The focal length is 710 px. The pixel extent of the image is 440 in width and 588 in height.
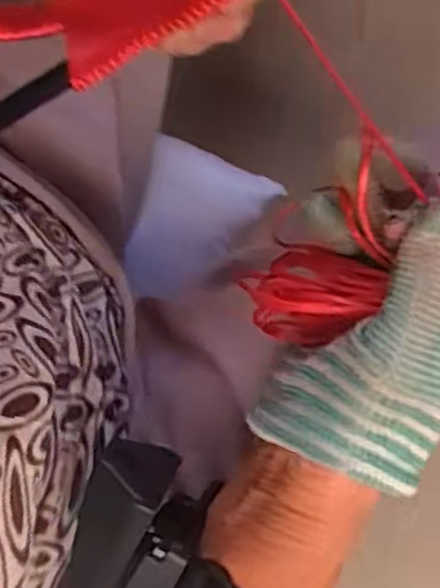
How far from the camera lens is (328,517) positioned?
28.2cm

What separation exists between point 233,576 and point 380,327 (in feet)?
0.36

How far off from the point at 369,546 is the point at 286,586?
0.64 metres

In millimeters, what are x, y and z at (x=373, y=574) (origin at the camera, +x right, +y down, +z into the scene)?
(178, 310, 873)

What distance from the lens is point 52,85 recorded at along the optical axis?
0.35 m

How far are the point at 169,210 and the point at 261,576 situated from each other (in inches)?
12.48

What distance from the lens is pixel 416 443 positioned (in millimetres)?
268

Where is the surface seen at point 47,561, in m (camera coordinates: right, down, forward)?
(-0.073, 0.111, 0.340)

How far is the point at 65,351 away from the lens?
0.34 meters

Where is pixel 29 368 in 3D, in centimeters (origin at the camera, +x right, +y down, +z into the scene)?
(-7.6, 2.7, 30.5)

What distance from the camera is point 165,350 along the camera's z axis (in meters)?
0.41

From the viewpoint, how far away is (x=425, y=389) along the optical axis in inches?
10.17

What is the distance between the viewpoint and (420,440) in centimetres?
26.8

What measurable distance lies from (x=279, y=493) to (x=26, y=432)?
3.86 inches

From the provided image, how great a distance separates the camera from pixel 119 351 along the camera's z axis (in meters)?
0.38

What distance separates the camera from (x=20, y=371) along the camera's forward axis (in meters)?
0.30
